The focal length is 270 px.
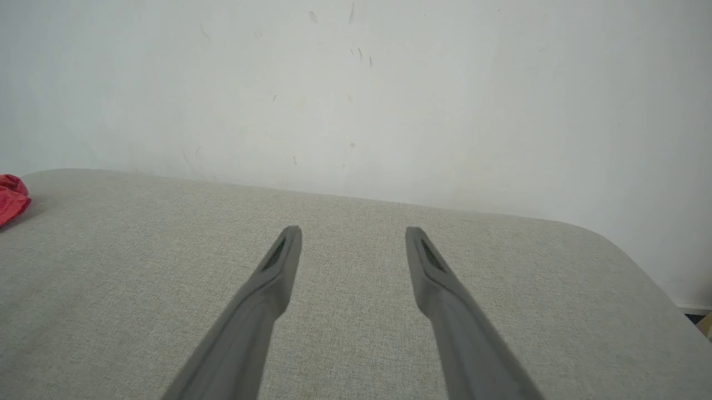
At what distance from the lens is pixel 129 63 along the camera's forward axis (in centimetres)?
52.4

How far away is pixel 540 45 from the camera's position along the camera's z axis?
0.402 metres

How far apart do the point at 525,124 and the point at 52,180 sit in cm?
85.0

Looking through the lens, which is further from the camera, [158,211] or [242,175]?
[242,175]

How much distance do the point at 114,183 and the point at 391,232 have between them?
0.485m

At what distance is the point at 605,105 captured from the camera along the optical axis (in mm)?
427

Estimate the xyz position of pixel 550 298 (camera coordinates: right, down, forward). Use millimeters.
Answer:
(201, 82, 281)

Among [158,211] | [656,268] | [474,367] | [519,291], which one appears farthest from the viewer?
[656,268]

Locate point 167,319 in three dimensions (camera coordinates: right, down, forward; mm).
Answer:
(-167, 87, 235)

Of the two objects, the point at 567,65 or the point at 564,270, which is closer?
the point at 564,270

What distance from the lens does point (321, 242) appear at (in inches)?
13.28

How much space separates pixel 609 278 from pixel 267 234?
41.5 centimetres

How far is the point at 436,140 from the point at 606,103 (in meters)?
0.270

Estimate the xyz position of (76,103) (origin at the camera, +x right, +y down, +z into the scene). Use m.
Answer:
(-0.644, -0.269, 0.595)

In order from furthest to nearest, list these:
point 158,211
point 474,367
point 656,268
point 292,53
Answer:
point 656,268, point 292,53, point 158,211, point 474,367

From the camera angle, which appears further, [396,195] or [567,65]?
[396,195]

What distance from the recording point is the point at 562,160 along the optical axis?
19.14 inches

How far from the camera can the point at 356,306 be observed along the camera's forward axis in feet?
0.853

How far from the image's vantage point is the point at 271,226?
0.361 m

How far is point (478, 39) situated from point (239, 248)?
1.498 feet

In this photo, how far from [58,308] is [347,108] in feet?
1.540

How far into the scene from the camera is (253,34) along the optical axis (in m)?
0.461

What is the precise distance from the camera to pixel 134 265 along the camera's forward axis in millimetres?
286
